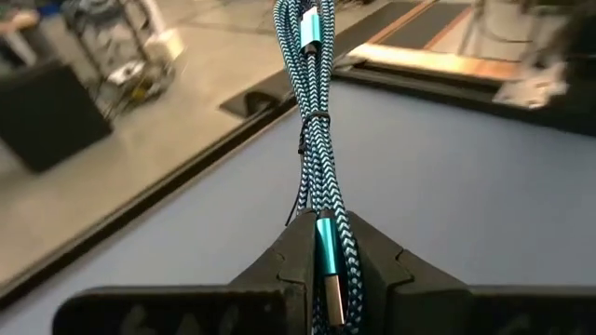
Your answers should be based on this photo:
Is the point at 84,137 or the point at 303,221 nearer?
the point at 303,221

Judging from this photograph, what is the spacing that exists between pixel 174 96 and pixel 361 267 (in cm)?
279.7

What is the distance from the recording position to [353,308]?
7.7 cm

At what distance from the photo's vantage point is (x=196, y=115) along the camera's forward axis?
2246 mm

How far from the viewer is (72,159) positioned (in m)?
2.042

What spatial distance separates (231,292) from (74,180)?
2.312 metres

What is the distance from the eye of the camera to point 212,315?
1.40 inches

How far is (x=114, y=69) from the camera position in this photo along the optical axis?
277.8 cm

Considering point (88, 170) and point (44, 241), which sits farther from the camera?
point (88, 170)

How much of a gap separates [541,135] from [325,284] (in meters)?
0.419

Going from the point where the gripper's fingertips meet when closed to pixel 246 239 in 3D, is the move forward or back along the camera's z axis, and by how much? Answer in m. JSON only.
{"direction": "forward", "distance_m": 0.216}

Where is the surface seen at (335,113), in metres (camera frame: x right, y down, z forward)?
(0.057, -0.091, 0.487)

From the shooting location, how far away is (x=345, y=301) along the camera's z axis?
91 mm

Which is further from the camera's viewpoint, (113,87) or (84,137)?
(113,87)

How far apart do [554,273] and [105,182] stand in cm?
207.6

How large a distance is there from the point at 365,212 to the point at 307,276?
0.271m

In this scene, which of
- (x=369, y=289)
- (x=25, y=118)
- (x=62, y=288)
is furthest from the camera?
(x=25, y=118)

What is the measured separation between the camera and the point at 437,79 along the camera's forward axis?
1.629 ft

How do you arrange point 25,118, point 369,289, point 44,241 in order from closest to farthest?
1. point 369,289
2. point 44,241
3. point 25,118

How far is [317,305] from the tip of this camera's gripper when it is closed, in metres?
0.029

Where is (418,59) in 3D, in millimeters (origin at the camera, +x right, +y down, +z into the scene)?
(222, -210, 565)

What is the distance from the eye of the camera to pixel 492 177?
33.8cm

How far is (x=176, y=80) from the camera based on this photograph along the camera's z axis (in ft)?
9.302

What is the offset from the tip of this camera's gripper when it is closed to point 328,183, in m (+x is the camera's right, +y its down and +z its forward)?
(0.000, -0.014, 0.002)

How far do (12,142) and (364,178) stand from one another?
7.464 feet

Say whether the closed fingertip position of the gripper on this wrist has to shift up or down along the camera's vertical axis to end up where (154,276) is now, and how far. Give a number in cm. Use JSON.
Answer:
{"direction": "down", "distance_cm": 9.0}

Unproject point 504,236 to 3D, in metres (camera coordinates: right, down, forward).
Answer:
(0.191, 0.063, 0.281)
